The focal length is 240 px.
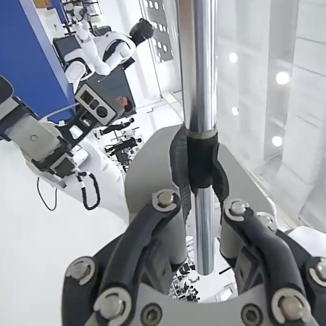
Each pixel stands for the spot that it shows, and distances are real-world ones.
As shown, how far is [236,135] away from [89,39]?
224.95 inches

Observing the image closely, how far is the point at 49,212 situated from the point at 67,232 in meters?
0.347

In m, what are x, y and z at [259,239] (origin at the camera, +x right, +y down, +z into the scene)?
(0.032, 0.026, 0.076)

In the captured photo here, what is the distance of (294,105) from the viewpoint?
4928 mm

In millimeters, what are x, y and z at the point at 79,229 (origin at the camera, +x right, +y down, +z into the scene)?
(-984, 790, 3039)

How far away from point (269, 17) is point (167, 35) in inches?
136.93

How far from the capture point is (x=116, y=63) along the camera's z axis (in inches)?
81.22

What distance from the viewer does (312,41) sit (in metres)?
4.134

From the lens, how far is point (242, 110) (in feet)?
20.485

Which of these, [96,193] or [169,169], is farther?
[96,193]

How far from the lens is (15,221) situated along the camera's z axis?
1921mm

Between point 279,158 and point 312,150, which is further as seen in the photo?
point 279,158

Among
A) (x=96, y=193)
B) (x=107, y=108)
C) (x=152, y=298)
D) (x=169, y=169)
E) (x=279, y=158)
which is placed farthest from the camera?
(x=279, y=158)

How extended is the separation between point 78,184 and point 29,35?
0.615 metres

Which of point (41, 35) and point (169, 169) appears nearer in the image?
point (169, 169)

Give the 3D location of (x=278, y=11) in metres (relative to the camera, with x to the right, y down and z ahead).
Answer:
(2.432, -3.230, 4.516)

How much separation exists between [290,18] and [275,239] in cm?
603.5

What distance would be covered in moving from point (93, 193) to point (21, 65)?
2.012 feet

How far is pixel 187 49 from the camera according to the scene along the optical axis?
0.093m

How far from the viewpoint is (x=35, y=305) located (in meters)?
1.721

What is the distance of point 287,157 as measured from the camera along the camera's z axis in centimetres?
549.0

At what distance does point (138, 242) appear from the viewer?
0.080 meters

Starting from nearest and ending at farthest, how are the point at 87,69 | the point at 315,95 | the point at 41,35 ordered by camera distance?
the point at 41,35
the point at 87,69
the point at 315,95
